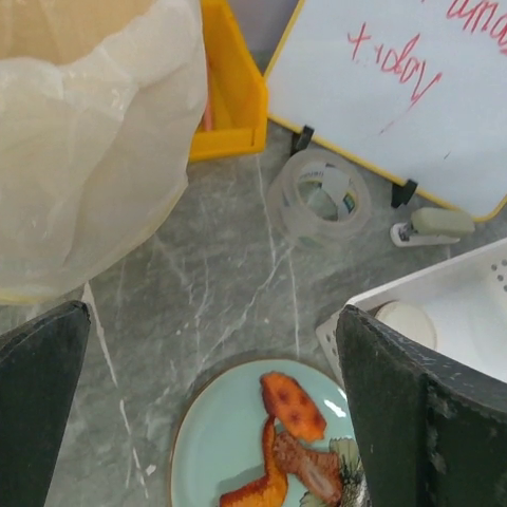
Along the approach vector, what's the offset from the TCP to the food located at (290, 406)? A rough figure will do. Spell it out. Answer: eight centimetres
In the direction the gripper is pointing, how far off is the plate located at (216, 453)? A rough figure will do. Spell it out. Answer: four centimetres
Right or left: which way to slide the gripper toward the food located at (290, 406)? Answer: right
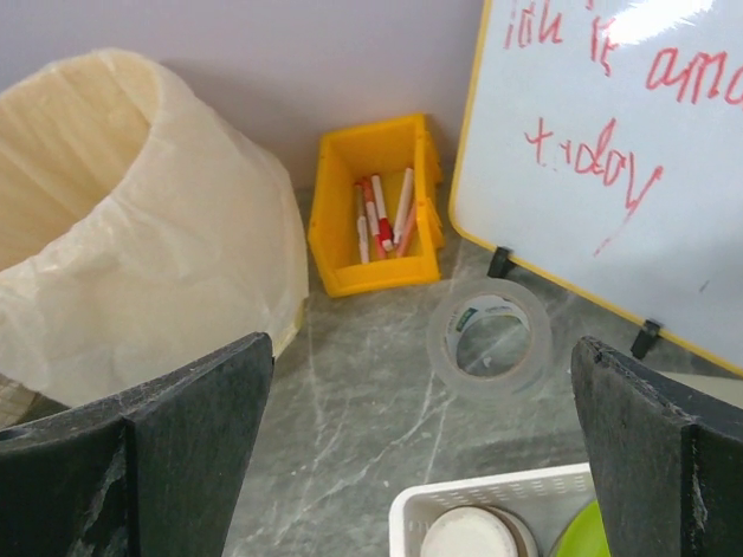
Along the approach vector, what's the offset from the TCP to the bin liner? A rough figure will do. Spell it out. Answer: sixteen centimetres
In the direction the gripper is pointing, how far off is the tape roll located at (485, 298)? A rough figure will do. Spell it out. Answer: twenty-one centimetres
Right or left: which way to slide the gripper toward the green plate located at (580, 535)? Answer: right
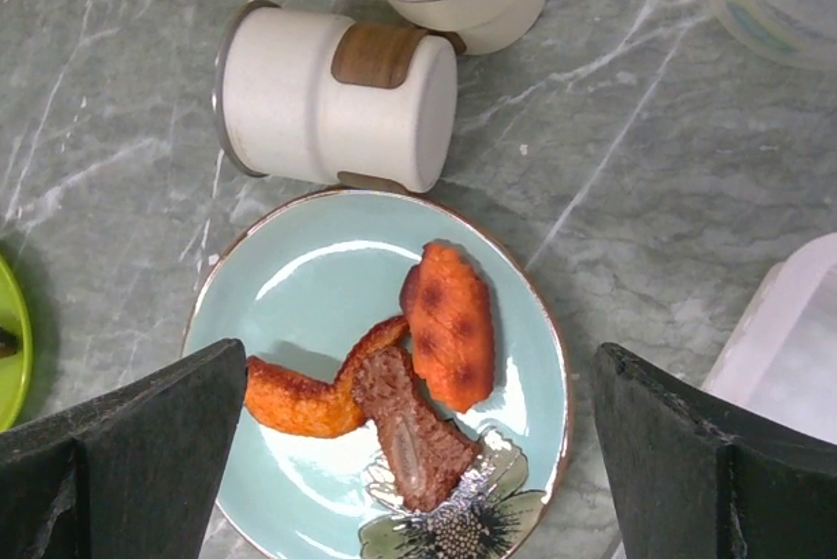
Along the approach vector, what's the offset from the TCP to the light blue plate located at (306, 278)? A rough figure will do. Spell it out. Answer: eleven centimetres
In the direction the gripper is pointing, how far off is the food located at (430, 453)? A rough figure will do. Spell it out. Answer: three centimetres
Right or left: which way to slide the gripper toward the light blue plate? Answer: left
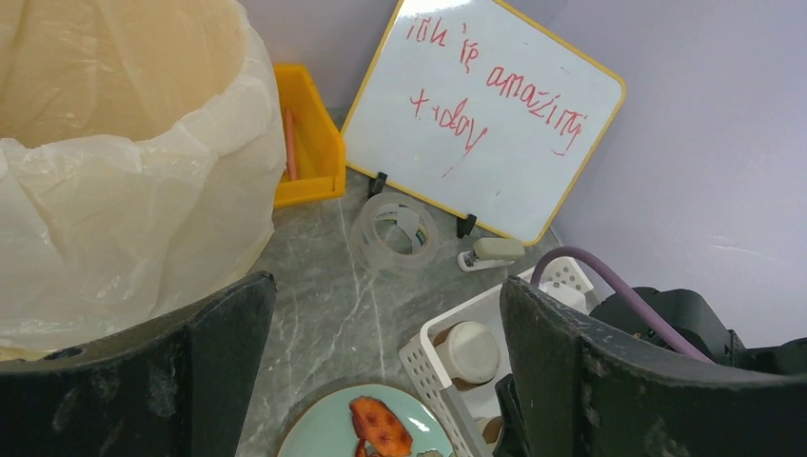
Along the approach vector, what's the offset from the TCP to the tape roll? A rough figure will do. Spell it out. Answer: twenty-nine centimetres
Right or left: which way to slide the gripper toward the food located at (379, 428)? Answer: left
